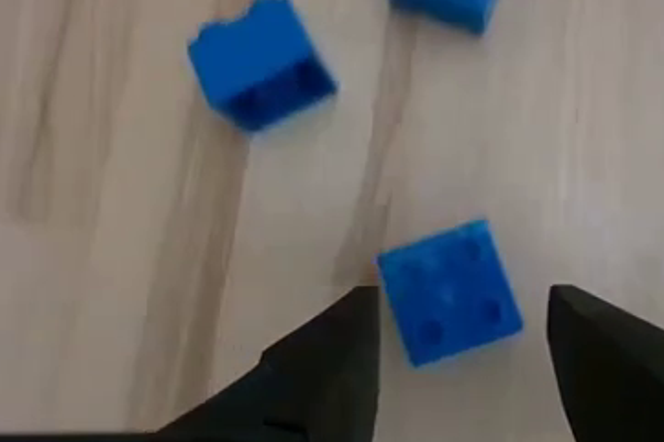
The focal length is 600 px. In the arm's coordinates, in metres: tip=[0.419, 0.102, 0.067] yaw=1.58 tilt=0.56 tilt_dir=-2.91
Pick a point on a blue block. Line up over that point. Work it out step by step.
Blue block: pixel (448, 296)
Going straight down, the gripper lands at: (481, 313)
Gap right in the picture ≈ -0.008 m
Gap up in the picture ≈ 0.004 m
Picture right, in the arm's axes = (cos(yaw), sin(yaw)) = (cos(1.58), sin(1.58)) = (-0.009, 1.000)
Picture up, in the arm's axes = (-sin(yaw), cos(yaw)) = (-1.000, -0.009)
Move = gap right · picture right + gap up · picture up = -0.008 · (-0.009, 1.000) + 0.004 · (-1.000, -0.009) = (-0.004, -0.008) m
Goal = tip + move = (0.419, 0.102) + (-0.004, -0.008) = (0.415, 0.094) m
Distance to move = √((-0.004)² + (-0.008)²) = 0.009 m
Lined up before the move (within 0.02 m)? 0.009 < 0.02, so yes
